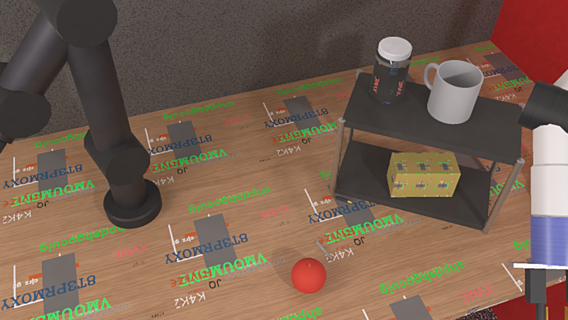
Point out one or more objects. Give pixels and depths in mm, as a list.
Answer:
- box (423,174): 1156 mm
- mug (450,97): 1023 mm
- jar (390,69): 1036 mm

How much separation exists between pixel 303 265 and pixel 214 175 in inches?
13.99

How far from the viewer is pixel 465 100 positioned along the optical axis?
102.1 cm

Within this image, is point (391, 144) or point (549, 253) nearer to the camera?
point (549, 253)

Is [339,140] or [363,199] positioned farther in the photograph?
[363,199]

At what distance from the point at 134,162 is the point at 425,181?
62.4cm

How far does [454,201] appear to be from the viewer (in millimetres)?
1208

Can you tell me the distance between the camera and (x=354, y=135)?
54.02 inches

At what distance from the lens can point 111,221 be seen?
1166 millimetres

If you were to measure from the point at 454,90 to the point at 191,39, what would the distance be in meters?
0.65

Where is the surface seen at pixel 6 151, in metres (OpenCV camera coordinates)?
(-0.693, -0.022, 1.319)

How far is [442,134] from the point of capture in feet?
3.43

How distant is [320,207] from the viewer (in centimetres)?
121.2

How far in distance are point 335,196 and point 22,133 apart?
2.178ft

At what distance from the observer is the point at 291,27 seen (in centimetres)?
137.8

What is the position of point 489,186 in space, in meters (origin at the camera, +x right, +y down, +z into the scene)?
(0.480, 0.062, 1.239)

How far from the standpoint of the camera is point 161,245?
113.8 centimetres

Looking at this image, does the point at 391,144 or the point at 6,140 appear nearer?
the point at 6,140
